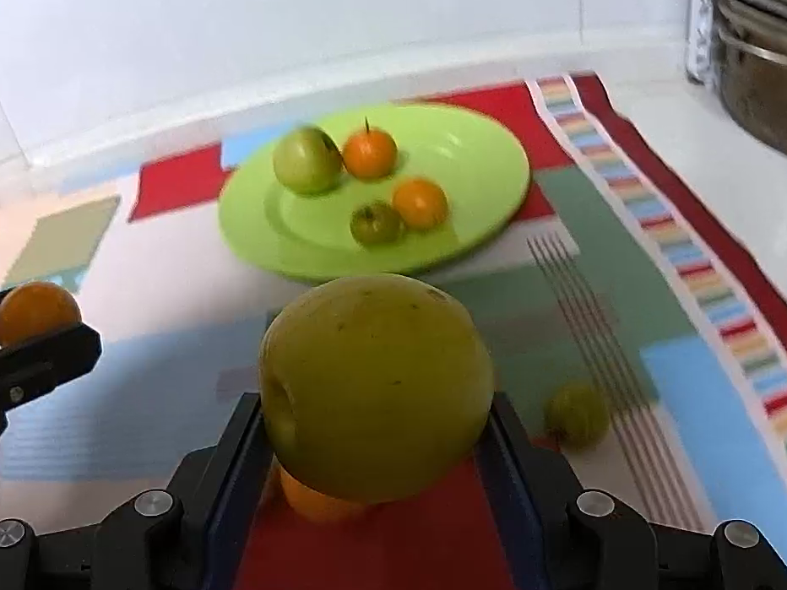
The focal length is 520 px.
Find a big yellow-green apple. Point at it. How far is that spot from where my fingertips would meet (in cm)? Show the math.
Where the fingertips would meet: at (377, 406), depth: about 12.9 cm
Big yellow-green apple: at (377, 388), depth: about 9.1 cm
Ahead = object depth - fingertip depth = 9.1 - 12.9 = -3.8 cm
Right of the fingertips: about 0.0 cm
Down from the fingertips: about -1.4 cm
Straight-line distance = sqrt(ahead^2 + right^2 + down^2) = sqrt((-3.8)^2 + 0.0^2 + (-1.4)^2) = 4.0 cm
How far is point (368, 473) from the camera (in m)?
0.092
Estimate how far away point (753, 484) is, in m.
0.164
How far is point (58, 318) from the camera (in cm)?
15.0
